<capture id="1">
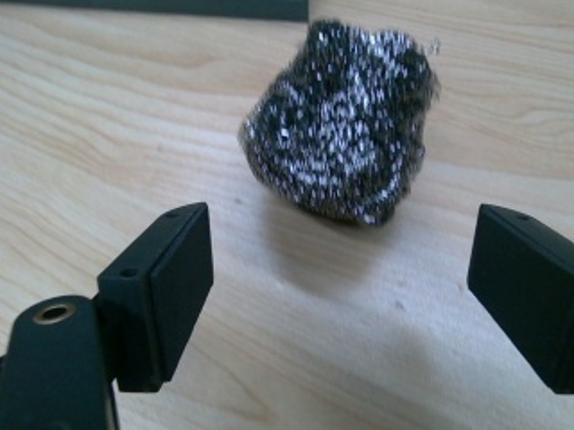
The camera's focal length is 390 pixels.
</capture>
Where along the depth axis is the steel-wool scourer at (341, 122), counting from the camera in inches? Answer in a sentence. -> Seen from the camera, the steel-wool scourer at (341, 122) lies at a depth of 4.3 inches.
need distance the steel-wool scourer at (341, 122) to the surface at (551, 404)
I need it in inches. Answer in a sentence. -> Going straight from the steel-wool scourer at (341, 122) to the surface at (551, 404) covers 4.1 inches.
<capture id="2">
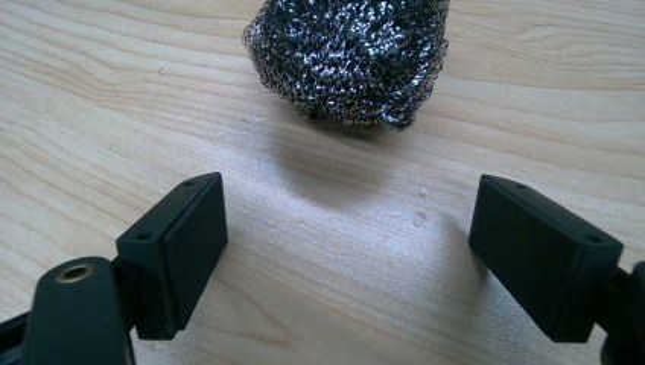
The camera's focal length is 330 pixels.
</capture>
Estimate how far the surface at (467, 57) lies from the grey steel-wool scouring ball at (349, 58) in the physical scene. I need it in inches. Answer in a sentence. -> The estimated distance from the surface at (467, 57) to the grey steel-wool scouring ball at (349, 58) is 3.3 inches.
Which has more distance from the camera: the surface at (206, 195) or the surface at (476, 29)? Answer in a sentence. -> Looking at the surface at (476, 29) and the surface at (206, 195), the one further back is the surface at (476, 29).
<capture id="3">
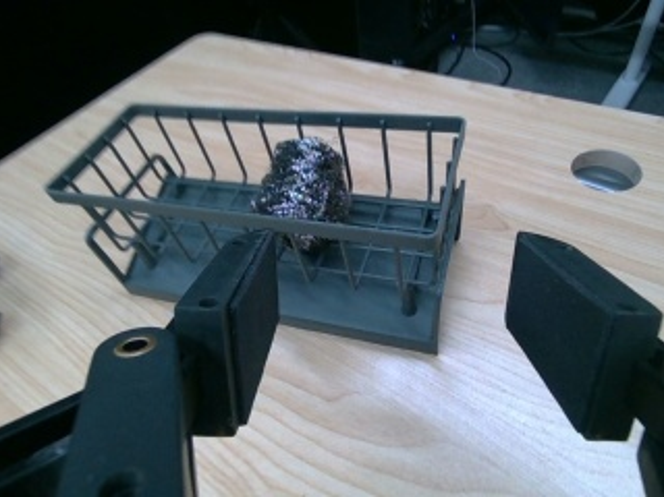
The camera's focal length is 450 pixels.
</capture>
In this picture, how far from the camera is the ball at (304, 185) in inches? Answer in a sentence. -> From the viewpoint of this photo, the ball at (304, 185) is 9.3 inches away.
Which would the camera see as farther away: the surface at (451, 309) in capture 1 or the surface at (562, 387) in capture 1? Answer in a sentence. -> Comparing the surface at (451, 309) in capture 1 with the surface at (562, 387) in capture 1, the object at greater depth is the surface at (451, 309) in capture 1.
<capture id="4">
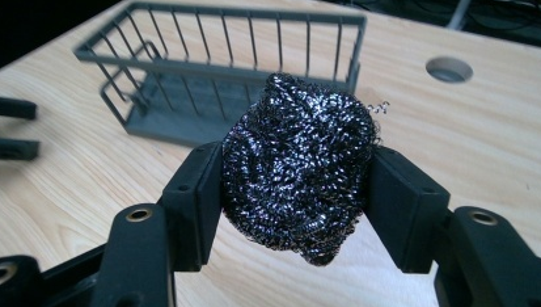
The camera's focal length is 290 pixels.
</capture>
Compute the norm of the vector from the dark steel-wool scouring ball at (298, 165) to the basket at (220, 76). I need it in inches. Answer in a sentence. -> The distance separating the dark steel-wool scouring ball at (298, 165) and the basket at (220, 76) is roughly 5.4 inches.
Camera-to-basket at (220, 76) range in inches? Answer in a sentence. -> The basket at (220, 76) sits 8.0 inches from the camera.
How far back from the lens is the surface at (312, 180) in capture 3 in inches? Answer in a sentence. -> Along the camera's viewing axis, the surface at (312, 180) in capture 3 is 9.4 inches out.
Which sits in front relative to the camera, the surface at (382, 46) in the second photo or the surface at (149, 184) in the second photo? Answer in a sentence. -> Comparing how far the surface at (382, 46) in the second photo and the surface at (149, 184) in the second photo are from the camera, the nearer is the surface at (382, 46) in the second photo.
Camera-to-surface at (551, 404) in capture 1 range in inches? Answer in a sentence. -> Relative to the camera, the surface at (551, 404) in capture 1 sits at a depth of 4.4 inches.
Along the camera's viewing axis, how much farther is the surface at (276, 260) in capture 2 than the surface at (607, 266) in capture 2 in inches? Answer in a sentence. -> The distance from the camera to the surface at (276, 260) in capture 2 exceeds that to the surface at (607, 266) in capture 2 by 1.6 inches.
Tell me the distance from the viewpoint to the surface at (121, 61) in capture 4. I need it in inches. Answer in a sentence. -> From the lens, the surface at (121, 61) in capture 4 is about 8.8 inches away.
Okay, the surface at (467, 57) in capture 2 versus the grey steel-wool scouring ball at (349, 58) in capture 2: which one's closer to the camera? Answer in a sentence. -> From the camera's viewpoint, the closer of the surface at (467, 57) in capture 2 and the grey steel-wool scouring ball at (349, 58) in capture 2 is the grey steel-wool scouring ball at (349, 58) in capture 2.
